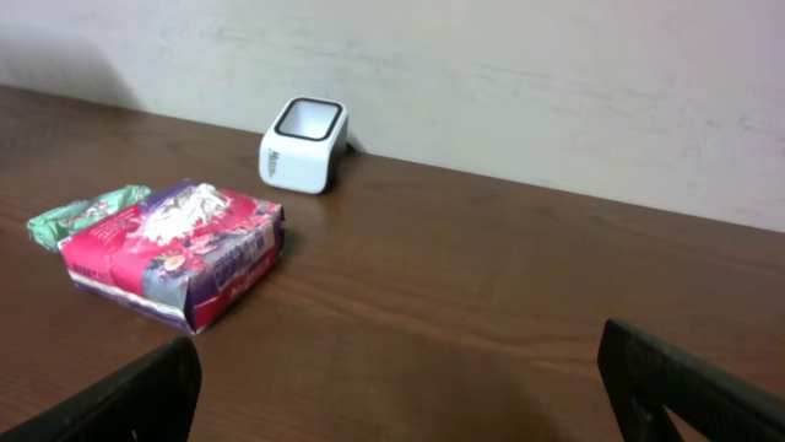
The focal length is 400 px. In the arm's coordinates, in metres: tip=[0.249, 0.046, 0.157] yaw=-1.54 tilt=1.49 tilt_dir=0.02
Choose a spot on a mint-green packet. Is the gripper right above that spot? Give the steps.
Mint-green packet: pixel (55, 225)
Spot straight below the gripper: below the picture
Error right in the picture ≈ -0.276 m
Error up in the picture ≈ 0.225 m
Picture right, in the arm's axes = (cos(yaw), sin(yaw)) = (cos(-1.54), sin(-1.54)) = (0.031, -1.000)
Picture up, in the arm's axes = (-sin(yaw), cos(yaw)) = (1.000, 0.031)
Move = error right × picture right + error up × picture up = -0.276 × (0.031, -1.000) + 0.225 × (1.000, 0.031) = (0.216, 0.283) m
New position = tip + move = (0.249, 0.046) + (0.216, 0.283) = (0.465, 0.329) m
Distance to move = √(0.216² + 0.283²) = 0.356 m
Lined up (within 0.02 m)? 0.356 ≥ 0.02, so no
